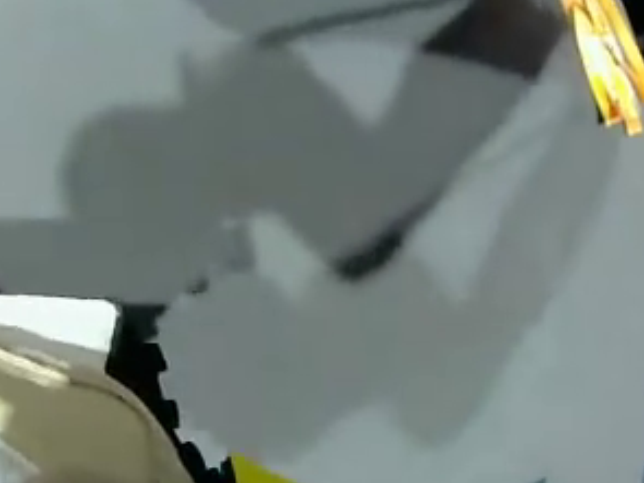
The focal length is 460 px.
point (442, 392) depth value: 40cm
point (540, 121) camera distance: 43cm
point (505, 182) distance from lens: 42cm
